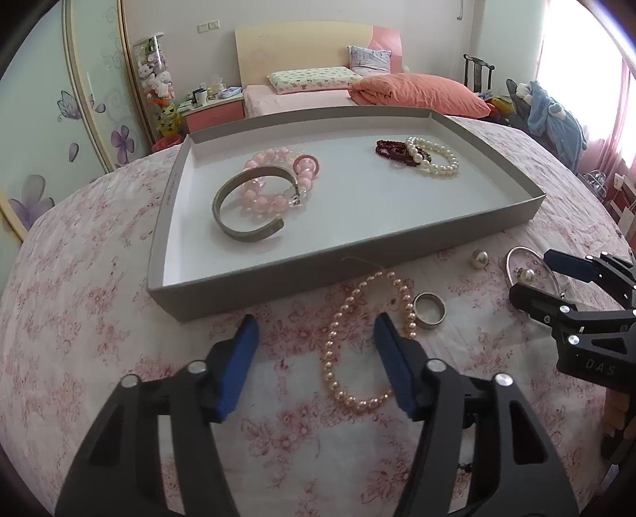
Figure out whether the surface at column 132, row 141 or the surface at column 375, row 284 is nearer the camera.
the surface at column 375, row 284
Depth ordering question: the surface at column 495, row 302 in front of the surface at column 355, row 139 relative to the camera? Answer yes or no.
yes
The surface at column 233, row 436 — depth? (Unit: centimetres)
8.8 centimetres
